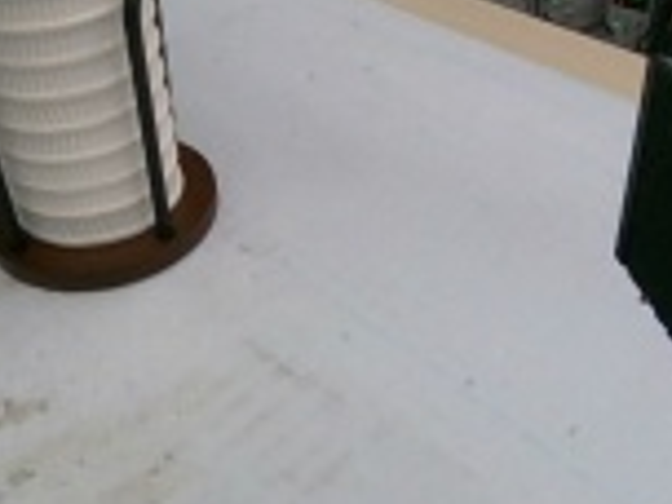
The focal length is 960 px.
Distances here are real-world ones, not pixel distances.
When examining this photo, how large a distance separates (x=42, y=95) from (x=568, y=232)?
0.22m

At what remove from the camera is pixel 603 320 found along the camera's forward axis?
377mm

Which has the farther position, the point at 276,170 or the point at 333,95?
the point at 333,95

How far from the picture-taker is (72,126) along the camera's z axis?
363 mm

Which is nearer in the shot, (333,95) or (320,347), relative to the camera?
(320,347)

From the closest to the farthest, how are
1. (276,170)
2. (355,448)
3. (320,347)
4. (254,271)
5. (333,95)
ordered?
(355,448), (320,347), (254,271), (276,170), (333,95)

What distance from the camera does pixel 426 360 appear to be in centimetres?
36.2

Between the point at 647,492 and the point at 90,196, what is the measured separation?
0.23 metres

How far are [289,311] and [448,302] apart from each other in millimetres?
62

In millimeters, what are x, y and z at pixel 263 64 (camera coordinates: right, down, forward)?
(-42, -108, 543)

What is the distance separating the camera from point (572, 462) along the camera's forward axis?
327mm

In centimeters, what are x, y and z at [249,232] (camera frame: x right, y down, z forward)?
(-3.9, -0.9, 42.3)

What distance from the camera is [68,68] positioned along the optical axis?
348mm

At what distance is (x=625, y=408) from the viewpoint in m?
0.34

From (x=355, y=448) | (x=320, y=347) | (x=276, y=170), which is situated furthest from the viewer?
(x=276, y=170)

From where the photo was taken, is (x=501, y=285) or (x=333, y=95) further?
(x=333, y=95)

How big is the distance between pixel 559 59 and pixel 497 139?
9.2 cm

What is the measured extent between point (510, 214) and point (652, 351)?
90mm

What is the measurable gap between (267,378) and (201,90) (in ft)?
0.72

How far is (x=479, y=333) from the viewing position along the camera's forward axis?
0.37m

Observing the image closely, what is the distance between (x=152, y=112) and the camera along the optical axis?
370mm

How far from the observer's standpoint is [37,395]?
1.159ft

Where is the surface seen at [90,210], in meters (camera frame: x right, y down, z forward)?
(-0.101, -0.017, 0.388)
